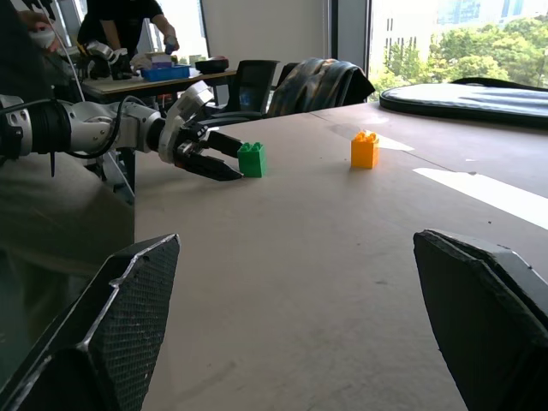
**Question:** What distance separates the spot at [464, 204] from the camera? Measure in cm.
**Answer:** 35.1 centimetres

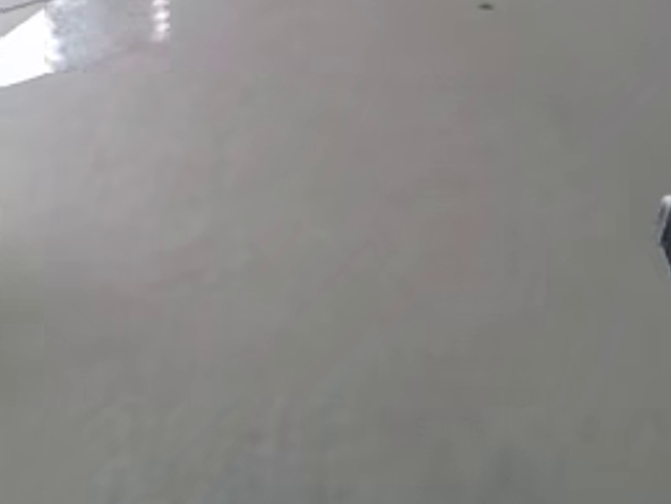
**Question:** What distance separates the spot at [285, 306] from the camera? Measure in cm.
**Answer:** 21.1 centimetres

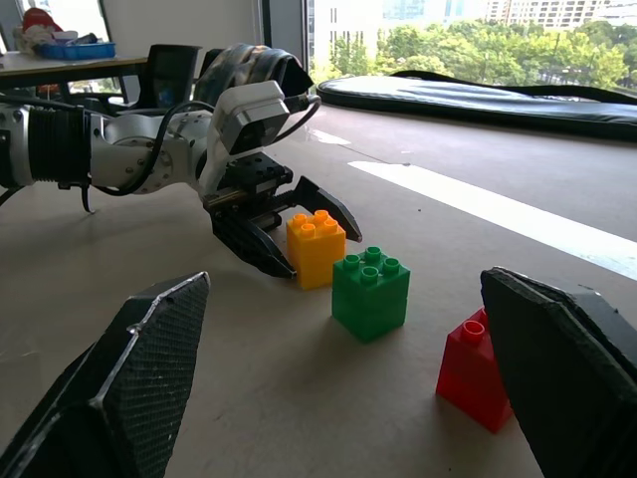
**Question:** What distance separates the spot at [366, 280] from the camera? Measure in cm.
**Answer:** 20.5 centimetres

